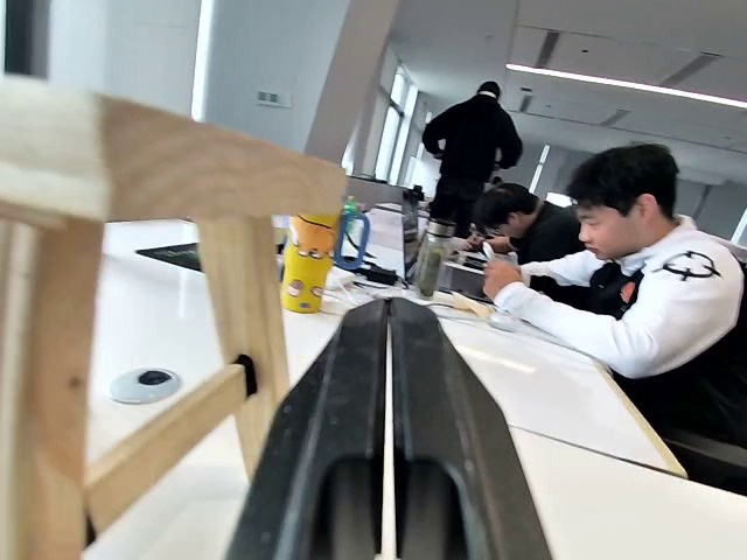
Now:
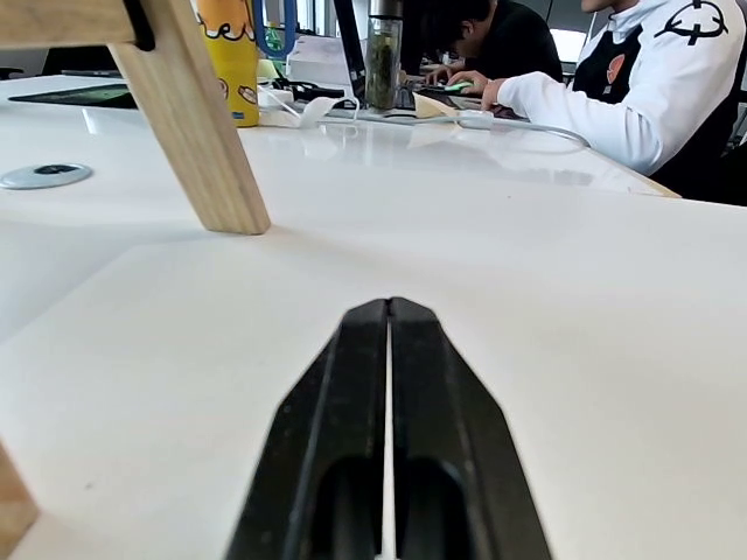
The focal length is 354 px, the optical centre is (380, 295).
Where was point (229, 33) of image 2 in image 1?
[315, 254]
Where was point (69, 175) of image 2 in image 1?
[163, 388]
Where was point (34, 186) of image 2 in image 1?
[135, 400]
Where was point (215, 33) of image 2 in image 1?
[305, 253]
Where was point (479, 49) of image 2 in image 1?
[522, 233]
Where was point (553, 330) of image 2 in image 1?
out of view
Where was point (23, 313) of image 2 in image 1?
out of view
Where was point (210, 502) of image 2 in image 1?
out of view
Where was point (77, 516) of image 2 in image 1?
out of view
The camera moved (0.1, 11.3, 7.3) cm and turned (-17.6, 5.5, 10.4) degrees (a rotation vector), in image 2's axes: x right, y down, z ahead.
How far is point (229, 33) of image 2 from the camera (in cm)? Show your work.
Match in image 1: (315, 254)
Lens distortion: small
Corrected for the turn = (315, 254) rotated by (17.6, -5.5, -10.4) degrees = (254, 152)
Parallax in y = 152 − 33 = 119 px
Pixels from centre = 152 − 295 = -143 px
Depth = (focal length × move down − pixels from centre × move ahead) ÷ parallax = (354 × 11.3 − (-143) × 7.3) ÷ 119 = (4000.2 − (-1043.9)) ÷ 119 = 5044.1 ÷ 119 = 42.4 cm
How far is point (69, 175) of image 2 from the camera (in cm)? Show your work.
Match in image 1: (163, 388)
Lens distortion: small
Corrected for the turn = (163, 388) rotated by (17.6, -5.5, -10.4) degrees = (137, 321)
Parallax in y = 321 − 175 = 146 px
Pixels from centre = 321 − 295 = 26 px
Depth = (focal length × move down − pixels from centre × move ahead) ÷ parallax = (354 × 11.3 − 26 × 7.3) ÷ 146 = (4000.2 − 189.8) ÷ 146 = 3810.4 ÷ 146 = 26.1 cm
